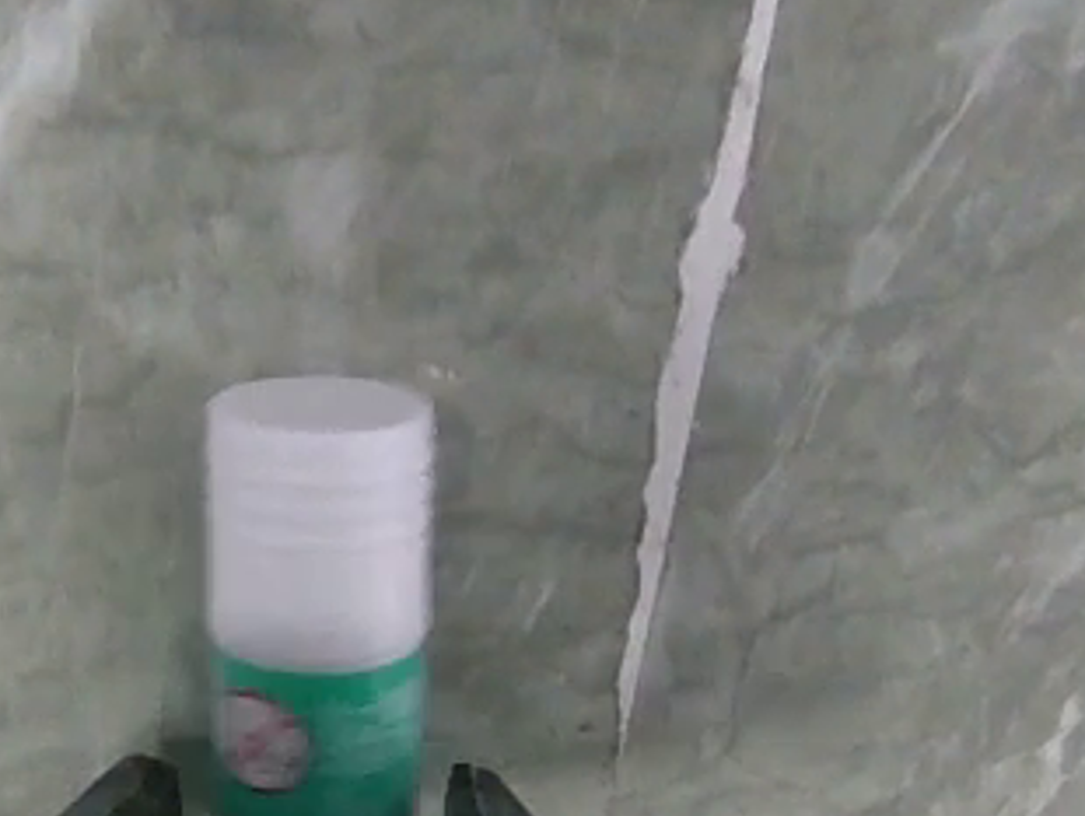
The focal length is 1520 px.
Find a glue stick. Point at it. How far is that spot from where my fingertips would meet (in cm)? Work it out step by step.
Where the fingertips would meet: at (312, 789), depth ≈ 14.9 cm
Glue stick: at (309, 443), depth ≈ 12.8 cm
Forward = object depth - fingertip depth = 12.8 - 14.9 = -2.1 cm
Right of the fingertips ≈ 0.1 cm
Down from the fingertips ≈ -3.2 cm
Distance = sqrt(forward^2 + right^2 + down^2) = sqrt((-2.1)^2 + 0.1^2 + (-3.2)^2) = 3.8 cm
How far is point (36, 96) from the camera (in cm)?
12.8
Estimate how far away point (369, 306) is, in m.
0.14
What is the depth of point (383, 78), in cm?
13.2
